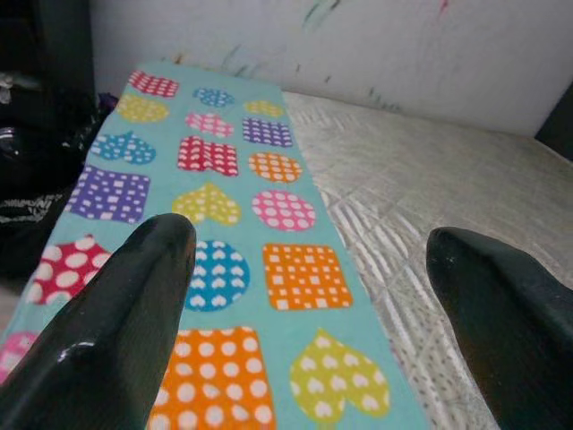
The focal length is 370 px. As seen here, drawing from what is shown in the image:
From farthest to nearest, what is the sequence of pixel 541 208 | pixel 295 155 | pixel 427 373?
pixel 541 208, pixel 295 155, pixel 427 373

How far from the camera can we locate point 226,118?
954 millimetres

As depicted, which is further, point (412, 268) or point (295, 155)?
point (295, 155)

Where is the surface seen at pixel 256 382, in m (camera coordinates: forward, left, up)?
(0.419, 0.038, -0.194)

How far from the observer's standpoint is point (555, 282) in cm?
6.8

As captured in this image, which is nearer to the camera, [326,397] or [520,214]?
[326,397]

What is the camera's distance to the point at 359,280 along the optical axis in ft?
1.964

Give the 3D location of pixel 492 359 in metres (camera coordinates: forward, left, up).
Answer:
(0.073, -0.041, -0.029)

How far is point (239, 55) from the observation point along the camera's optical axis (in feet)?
3.959

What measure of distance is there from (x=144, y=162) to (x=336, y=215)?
0.394 meters

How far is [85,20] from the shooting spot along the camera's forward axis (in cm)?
100.5

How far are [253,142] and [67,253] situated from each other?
505mm

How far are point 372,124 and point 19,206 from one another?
3.394 ft

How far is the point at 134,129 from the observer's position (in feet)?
2.595

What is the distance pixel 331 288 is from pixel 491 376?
504mm

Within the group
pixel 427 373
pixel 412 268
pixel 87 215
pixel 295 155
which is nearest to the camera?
pixel 427 373

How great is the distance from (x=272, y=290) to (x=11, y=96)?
0.807 m

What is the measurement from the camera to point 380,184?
0.893 metres

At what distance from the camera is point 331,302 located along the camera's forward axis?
545 millimetres

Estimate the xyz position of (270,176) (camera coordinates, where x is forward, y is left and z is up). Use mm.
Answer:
(787, 40, 81)

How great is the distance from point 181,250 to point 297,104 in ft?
3.847

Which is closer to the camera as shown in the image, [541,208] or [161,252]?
[161,252]

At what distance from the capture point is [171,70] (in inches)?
43.50
